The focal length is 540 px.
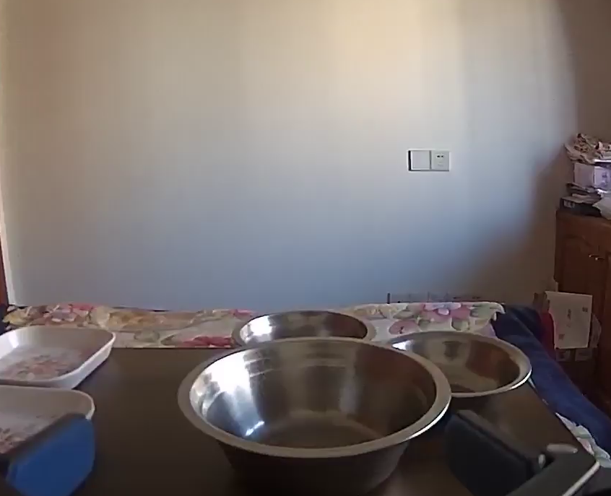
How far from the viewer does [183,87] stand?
7.058 feet

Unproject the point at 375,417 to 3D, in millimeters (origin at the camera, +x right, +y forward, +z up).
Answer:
(51, 365, -120)

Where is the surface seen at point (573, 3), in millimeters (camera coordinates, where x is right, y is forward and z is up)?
(1221, 2026, 1126)

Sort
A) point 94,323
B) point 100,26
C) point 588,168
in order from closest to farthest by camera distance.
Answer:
point 94,323
point 588,168
point 100,26

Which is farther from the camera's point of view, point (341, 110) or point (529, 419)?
point (341, 110)

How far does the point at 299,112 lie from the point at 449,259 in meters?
0.880

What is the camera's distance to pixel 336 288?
226.1 centimetres

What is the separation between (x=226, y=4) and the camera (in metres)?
2.095

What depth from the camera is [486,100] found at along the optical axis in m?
2.124

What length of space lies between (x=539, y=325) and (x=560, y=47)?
4.632ft

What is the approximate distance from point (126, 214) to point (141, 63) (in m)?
0.667

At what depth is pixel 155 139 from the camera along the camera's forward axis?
218.7cm

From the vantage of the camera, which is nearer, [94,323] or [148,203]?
[94,323]

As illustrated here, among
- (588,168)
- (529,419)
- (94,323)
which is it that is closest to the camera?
(529,419)

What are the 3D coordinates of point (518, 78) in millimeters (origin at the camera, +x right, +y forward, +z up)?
(924, 2102, 744)

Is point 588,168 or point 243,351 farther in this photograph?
point 588,168

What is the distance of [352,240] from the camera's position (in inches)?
87.84

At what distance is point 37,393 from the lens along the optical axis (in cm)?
39.9

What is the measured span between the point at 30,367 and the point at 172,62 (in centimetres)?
190.1

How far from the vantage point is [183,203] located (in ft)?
7.298

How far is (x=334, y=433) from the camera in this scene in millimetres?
368

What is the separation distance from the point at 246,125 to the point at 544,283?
1.470m

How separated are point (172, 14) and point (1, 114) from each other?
36.95 inches
